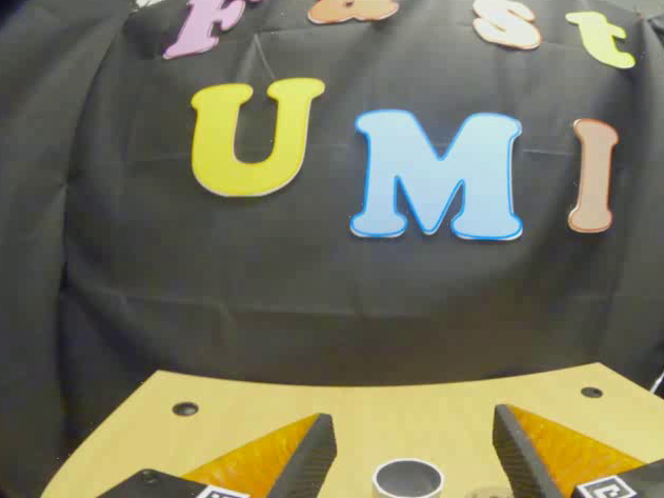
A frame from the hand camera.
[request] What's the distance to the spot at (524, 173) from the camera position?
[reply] 64.6 cm
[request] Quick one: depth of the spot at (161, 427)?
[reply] 45.6 cm
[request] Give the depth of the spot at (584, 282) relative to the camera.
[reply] 62.0 cm
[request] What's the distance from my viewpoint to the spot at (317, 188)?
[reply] 71.4 cm
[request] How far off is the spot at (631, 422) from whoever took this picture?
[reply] 35.1 cm
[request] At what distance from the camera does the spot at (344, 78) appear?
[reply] 71.5 cm
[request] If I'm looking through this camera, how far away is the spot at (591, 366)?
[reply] 60.8 cm
